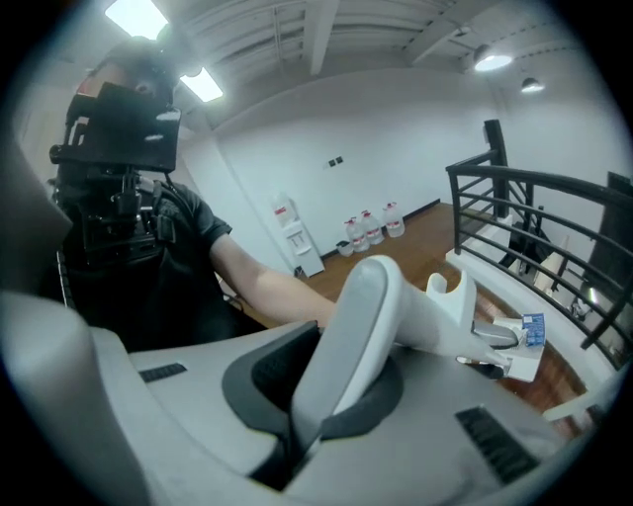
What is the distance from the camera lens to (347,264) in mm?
2139

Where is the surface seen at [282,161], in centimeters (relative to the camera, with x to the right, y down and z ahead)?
(-48.5, -123.0, 184.6)

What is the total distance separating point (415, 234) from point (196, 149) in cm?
327.6

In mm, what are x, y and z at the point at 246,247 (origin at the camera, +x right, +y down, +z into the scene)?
(-1029, -47, 2044)

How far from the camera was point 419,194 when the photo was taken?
2223mm

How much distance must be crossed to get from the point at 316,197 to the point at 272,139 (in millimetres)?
1023

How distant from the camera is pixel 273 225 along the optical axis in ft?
7.145

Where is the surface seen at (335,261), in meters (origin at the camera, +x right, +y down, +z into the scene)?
(0.287, 0.169, 2.341)

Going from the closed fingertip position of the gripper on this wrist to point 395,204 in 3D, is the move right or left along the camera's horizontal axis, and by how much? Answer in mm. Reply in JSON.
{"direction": "right", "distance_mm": 1158}

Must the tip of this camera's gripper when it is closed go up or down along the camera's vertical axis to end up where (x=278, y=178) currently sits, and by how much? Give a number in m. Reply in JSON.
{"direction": "up", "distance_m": 1.068}

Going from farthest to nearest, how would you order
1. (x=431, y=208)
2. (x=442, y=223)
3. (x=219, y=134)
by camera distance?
(x=431, y=208) → (x=442, y=223) → (x=219, y=134)

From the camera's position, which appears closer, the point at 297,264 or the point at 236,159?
the point at 236,159

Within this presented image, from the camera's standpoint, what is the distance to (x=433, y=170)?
2.057 m

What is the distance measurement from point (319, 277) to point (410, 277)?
4.008 ft

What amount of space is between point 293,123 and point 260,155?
633mm

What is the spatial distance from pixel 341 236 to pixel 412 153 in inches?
72.70

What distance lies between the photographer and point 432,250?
1.548m

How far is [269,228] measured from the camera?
2186 mm

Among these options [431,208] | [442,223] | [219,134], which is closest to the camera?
[219,134]

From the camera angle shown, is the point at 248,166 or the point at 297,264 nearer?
the point at 248,166

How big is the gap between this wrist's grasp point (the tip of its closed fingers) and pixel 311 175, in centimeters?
217.7

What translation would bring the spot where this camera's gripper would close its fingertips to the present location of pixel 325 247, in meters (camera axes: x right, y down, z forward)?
(0.142, -0.105, 2.319)

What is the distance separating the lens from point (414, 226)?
2.100m

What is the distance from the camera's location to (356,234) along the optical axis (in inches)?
84.40

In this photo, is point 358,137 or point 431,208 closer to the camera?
point 358,137

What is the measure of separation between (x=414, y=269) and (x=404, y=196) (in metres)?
1.395

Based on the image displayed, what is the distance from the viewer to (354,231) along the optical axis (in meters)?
2.139
